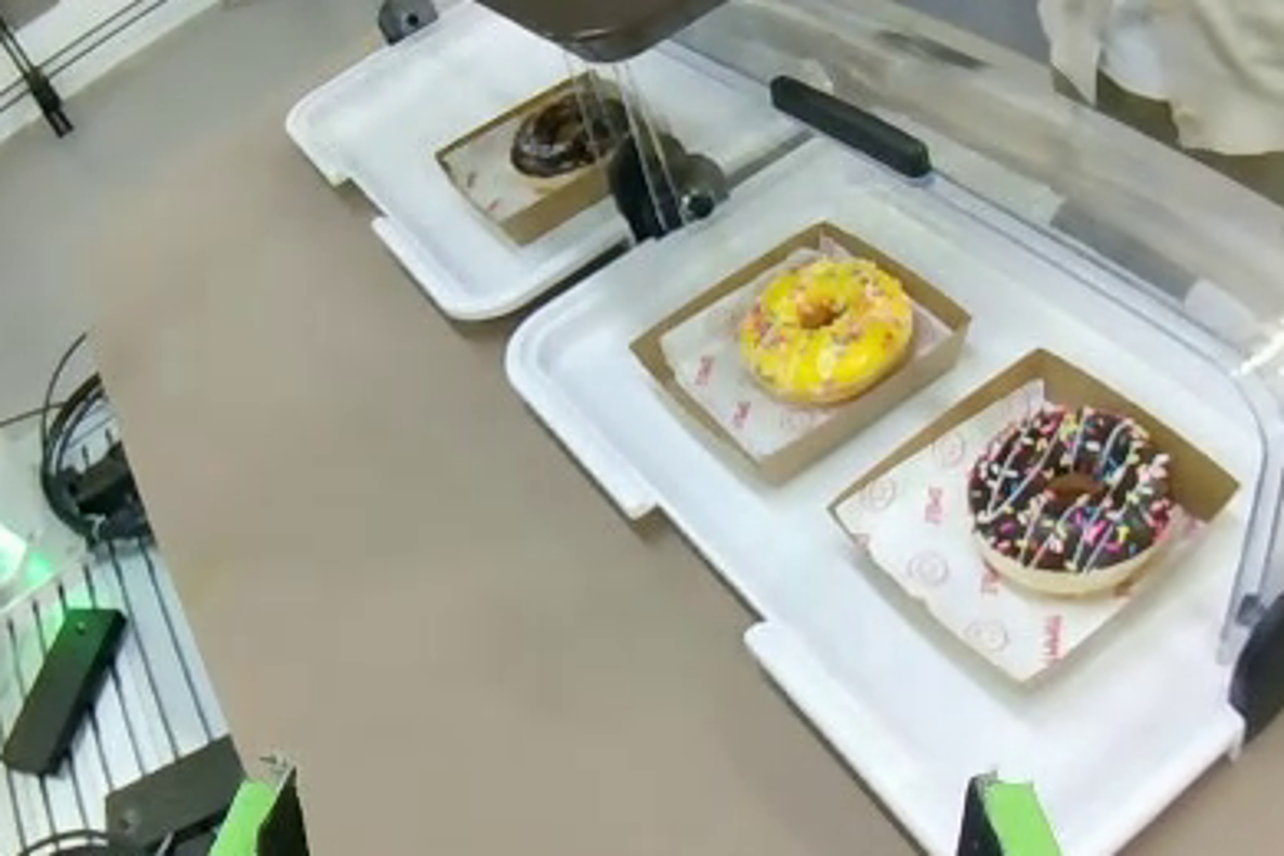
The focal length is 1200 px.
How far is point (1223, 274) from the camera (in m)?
0.363
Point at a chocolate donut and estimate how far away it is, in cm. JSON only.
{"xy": [564, 133], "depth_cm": 84.0}
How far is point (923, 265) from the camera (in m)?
0.650
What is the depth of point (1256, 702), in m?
0.405
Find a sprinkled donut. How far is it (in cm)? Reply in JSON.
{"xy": [1071, 488], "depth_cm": 49.3}
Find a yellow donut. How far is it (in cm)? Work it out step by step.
Location: (828, 330)
Opposite edges: (753, 368), (903, 293)
Span in the image = √((903 - 753)² + (368 - 293)²) = 168 px
Actual span ≈ 9.0 cm
Distance = focal length × actual span / span in the image = 1200 × 9.0 / 168 = 64.3 cm
